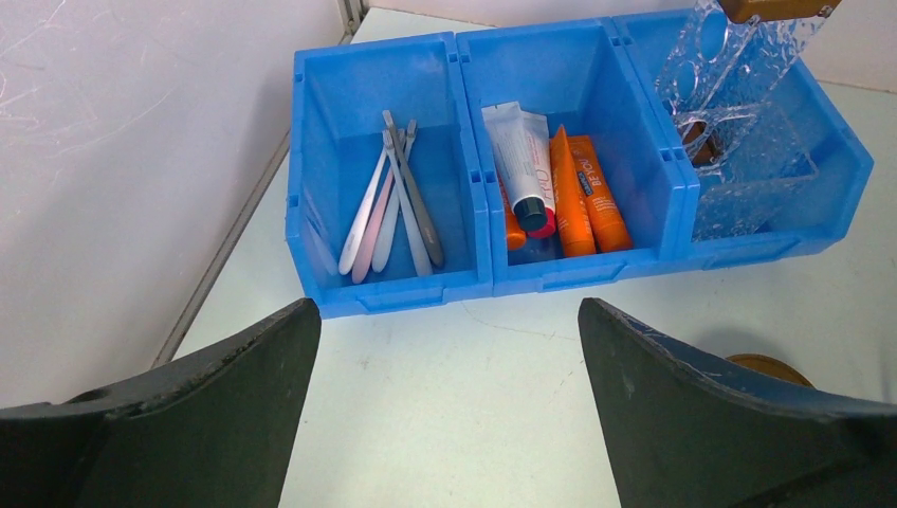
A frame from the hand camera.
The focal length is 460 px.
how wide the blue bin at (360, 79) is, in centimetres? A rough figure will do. 15cm
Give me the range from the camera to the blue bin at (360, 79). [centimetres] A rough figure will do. 46cm
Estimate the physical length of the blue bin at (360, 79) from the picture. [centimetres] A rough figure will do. 26cm
